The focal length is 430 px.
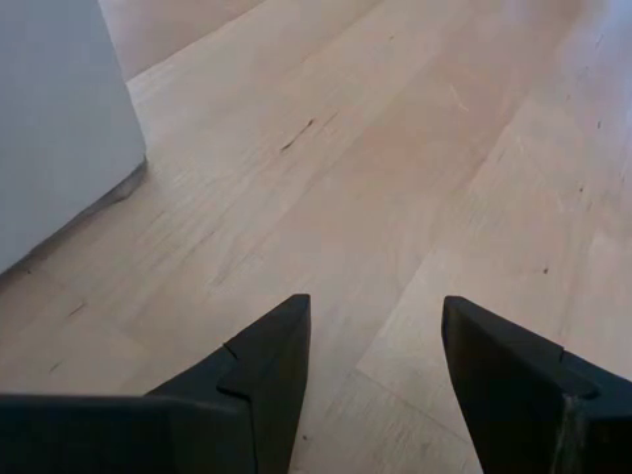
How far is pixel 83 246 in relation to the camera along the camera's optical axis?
0.14 m

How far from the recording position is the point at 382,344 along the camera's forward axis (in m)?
0.12

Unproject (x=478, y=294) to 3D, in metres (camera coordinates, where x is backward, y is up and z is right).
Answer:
(-0.138, -0.019, 0.053)

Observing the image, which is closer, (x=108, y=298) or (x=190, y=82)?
(x=108, y=298)

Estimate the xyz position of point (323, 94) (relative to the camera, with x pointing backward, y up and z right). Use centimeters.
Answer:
(-19.3, 6.4, 0.3)

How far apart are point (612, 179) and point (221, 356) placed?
180 millimetres

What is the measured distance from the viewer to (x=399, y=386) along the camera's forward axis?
4.66 inches

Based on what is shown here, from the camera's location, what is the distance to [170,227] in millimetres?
143

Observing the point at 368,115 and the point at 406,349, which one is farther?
the point at 368,115

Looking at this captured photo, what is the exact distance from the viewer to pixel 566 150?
0.602 ft

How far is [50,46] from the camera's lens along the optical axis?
10.6 centimetres

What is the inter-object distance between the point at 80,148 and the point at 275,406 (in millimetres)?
101

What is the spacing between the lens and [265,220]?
0.15 m

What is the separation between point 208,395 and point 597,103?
9.06 inches

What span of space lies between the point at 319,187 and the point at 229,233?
3.8cm

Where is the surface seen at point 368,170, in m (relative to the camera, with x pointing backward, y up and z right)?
(-0.167, 0.026, 0.020)

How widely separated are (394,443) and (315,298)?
4.6 centimetres

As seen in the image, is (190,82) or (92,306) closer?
(92,306)

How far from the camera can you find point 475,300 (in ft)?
0.45

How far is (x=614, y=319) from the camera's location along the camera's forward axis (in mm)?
137

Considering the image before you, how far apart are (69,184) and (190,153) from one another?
1.83 inches
